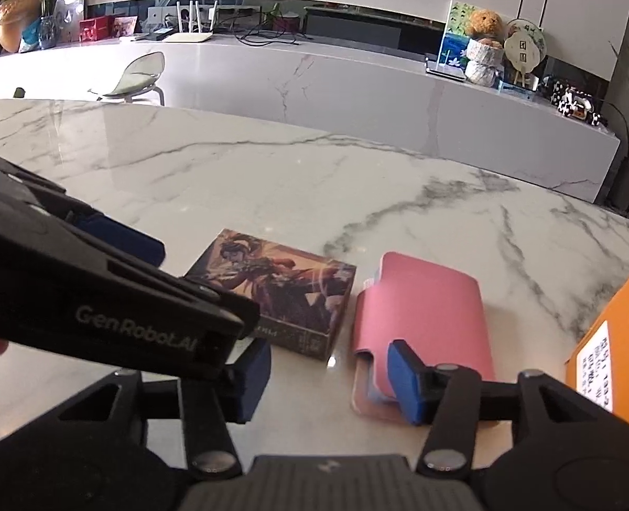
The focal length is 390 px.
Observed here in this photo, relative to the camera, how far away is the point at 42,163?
1.113 feet

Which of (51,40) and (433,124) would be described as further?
(51,40)

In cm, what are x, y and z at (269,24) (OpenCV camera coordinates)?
(-20.5, -99.5, 148.1)

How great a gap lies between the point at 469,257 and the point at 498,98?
118.1 centimetres

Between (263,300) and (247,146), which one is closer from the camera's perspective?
(263,300)

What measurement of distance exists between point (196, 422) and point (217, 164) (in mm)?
315

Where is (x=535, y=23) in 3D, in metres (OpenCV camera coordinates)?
(0.864, -0.920, 1.171)

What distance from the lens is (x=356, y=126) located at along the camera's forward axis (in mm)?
1404

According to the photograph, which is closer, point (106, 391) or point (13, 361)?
point (106, 391)

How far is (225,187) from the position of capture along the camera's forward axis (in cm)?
32.4

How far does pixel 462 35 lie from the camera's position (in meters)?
1.27

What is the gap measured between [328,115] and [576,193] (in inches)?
40.90

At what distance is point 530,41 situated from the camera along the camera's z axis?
117.1cm

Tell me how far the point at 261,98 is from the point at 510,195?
125.0cm

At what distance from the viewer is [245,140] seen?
0.40 meters

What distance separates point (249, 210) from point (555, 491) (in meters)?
0.28

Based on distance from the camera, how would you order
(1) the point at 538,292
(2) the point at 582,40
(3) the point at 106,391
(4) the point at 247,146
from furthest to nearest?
(2) the point at 582,40 → (4) the point at 247,146 → (1) the point at 538,292 → (3) the point at 106,391

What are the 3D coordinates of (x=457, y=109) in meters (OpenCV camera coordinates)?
(0.505, -0.518, 1.263)

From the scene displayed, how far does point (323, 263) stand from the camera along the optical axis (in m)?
0.23

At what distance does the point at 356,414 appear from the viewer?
0.588ft

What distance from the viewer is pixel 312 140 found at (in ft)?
1.36

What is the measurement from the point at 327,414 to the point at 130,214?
214mm

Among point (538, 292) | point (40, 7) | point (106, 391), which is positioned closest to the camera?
point (106, 391)
